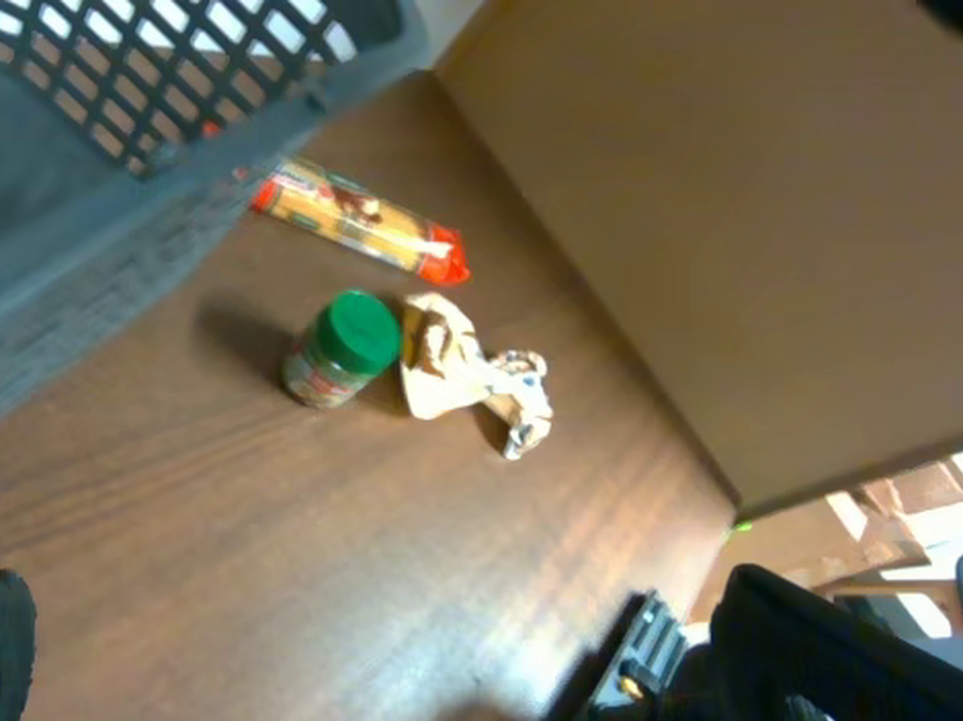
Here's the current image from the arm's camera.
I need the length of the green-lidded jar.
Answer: 10 centimeters
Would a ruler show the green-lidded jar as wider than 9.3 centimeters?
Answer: nope
